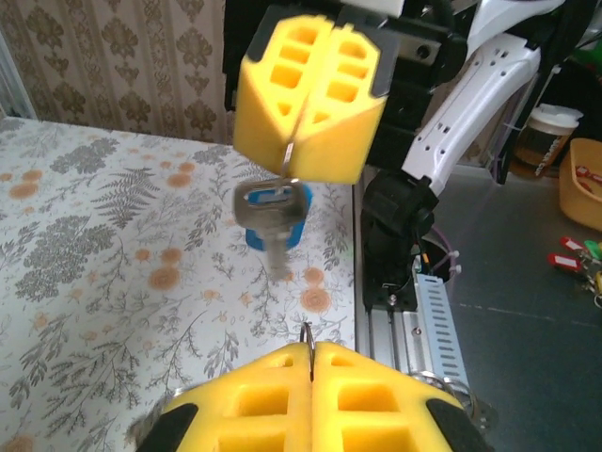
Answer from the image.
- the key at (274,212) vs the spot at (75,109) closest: key at (274,212)
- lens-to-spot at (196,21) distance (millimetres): 647
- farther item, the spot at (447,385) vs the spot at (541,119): spot at (541,119)
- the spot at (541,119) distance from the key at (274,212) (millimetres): 744
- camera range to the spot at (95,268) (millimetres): 485
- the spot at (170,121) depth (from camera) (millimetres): 787
